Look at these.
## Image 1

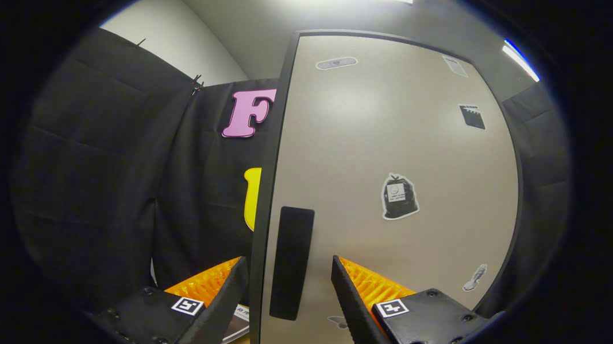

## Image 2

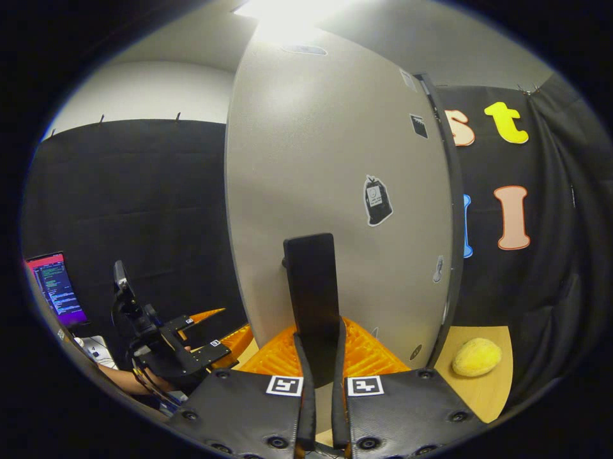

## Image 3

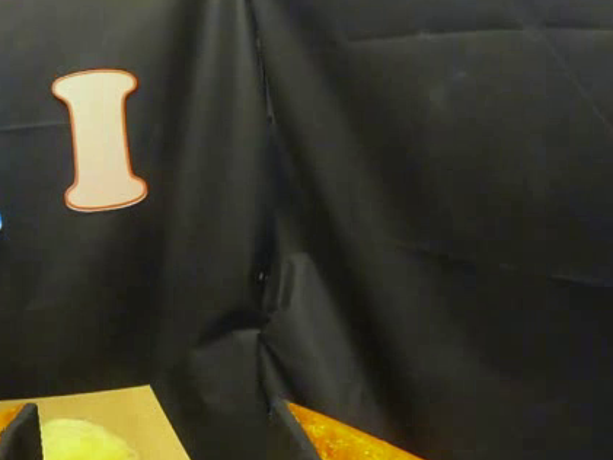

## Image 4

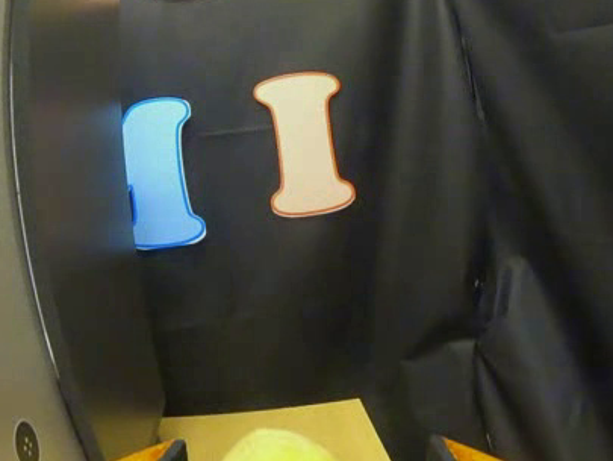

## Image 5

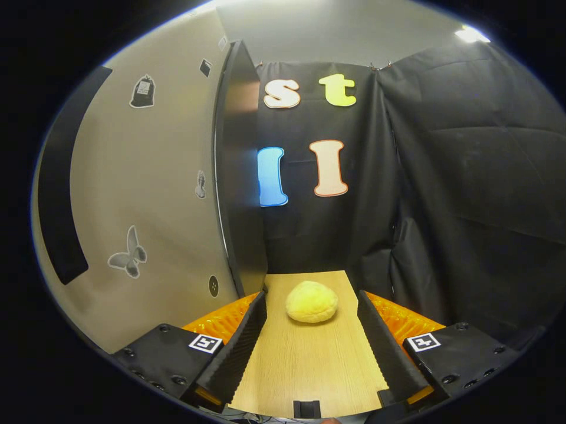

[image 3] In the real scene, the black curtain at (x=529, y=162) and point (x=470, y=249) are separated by 0.160 meters, point to point.
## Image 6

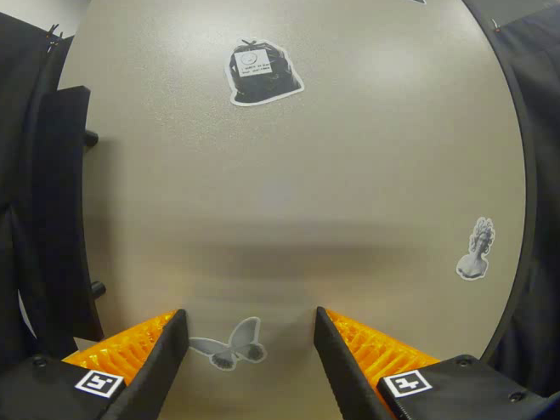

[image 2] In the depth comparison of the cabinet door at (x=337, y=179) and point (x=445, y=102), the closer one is the cabinet door at (x=337, y=179).
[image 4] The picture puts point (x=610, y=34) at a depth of 0.521 meters.
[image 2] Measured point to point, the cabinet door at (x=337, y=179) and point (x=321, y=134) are 0.043 meters apart.
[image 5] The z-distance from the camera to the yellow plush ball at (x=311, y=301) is 0.487 meters.
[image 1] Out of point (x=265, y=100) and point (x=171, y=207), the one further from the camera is point (x=265, y=100).
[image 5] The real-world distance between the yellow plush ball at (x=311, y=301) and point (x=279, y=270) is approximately 0.425 meters.
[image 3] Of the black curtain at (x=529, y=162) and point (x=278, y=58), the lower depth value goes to the black curtain at (x=529, y=162).
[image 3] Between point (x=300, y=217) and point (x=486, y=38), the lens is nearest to point (x=486, y=38).
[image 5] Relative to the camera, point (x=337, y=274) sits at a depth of 0.769 meters.
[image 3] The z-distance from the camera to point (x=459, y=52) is 0.595 meters.
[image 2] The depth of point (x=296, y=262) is 0.102 meters.
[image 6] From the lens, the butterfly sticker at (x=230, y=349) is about 0.145 meters away.
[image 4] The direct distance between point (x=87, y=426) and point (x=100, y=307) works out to 0.150 meters.
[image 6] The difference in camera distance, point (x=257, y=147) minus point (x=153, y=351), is 0.049 meters.
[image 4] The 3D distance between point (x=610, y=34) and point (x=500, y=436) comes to 0.763 meters.
